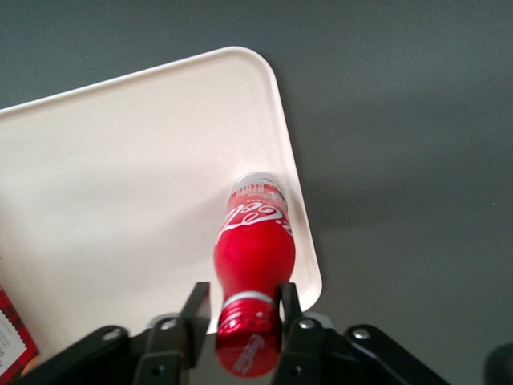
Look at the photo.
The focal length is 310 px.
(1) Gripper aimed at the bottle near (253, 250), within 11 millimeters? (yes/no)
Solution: No.
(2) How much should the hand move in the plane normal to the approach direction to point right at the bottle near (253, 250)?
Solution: Right: 6 millimeters / up: 23 millimeters.
